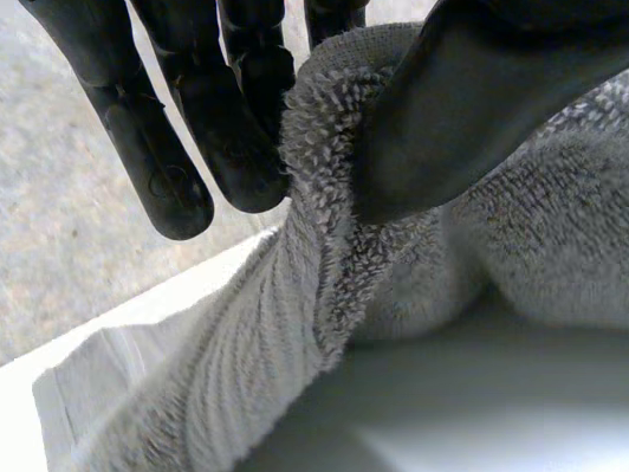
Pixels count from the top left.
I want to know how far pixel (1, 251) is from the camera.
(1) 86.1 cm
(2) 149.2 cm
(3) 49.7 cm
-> 3
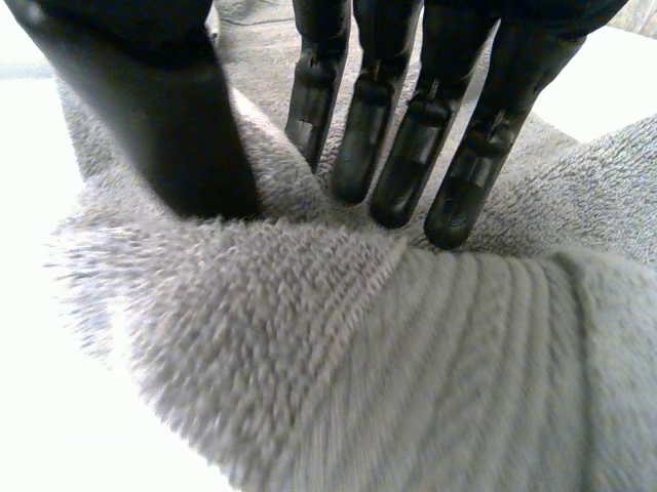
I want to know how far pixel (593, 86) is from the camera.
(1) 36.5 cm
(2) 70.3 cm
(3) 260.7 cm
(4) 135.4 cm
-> 1
